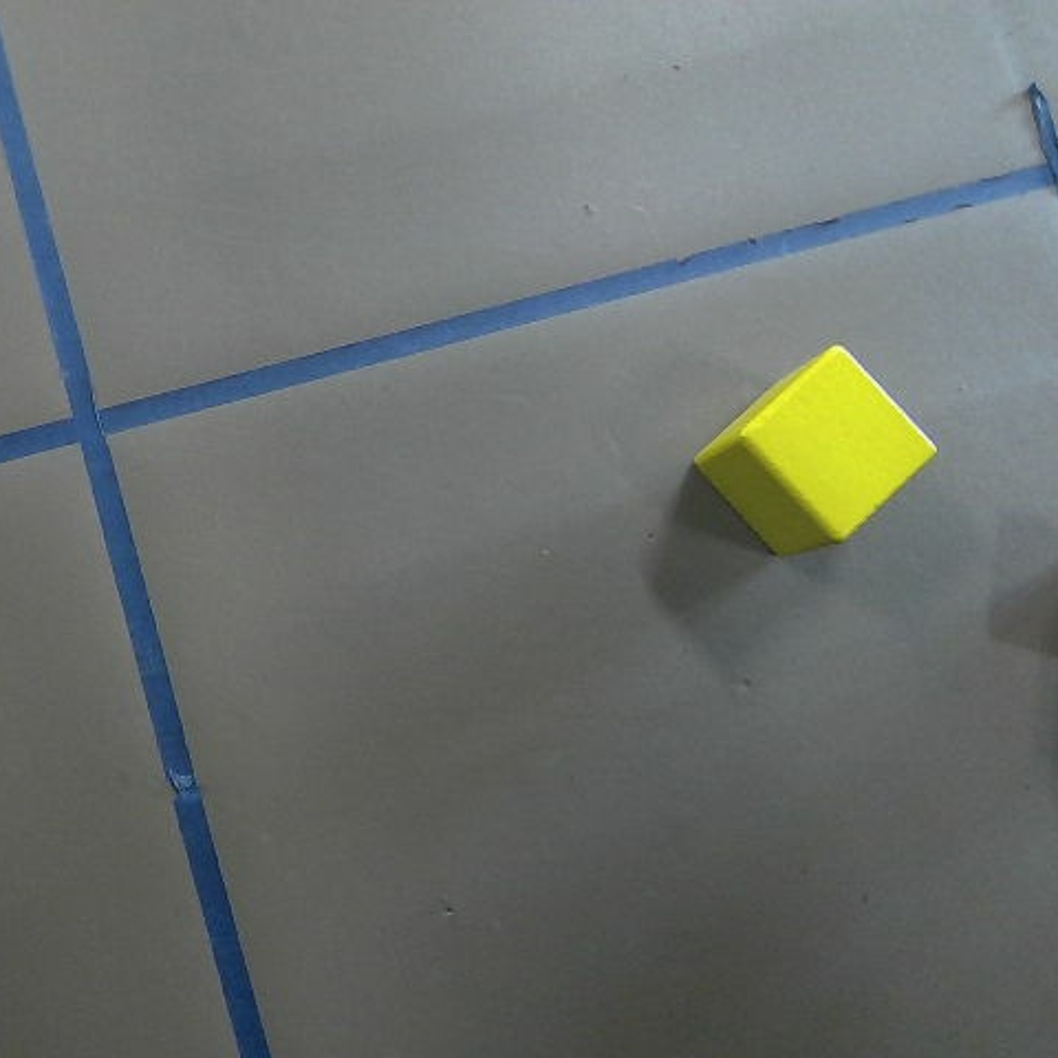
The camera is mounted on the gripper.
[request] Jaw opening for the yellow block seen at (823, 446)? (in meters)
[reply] 0.063 meters.
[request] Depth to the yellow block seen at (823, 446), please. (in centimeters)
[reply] 34.2 centimeters.
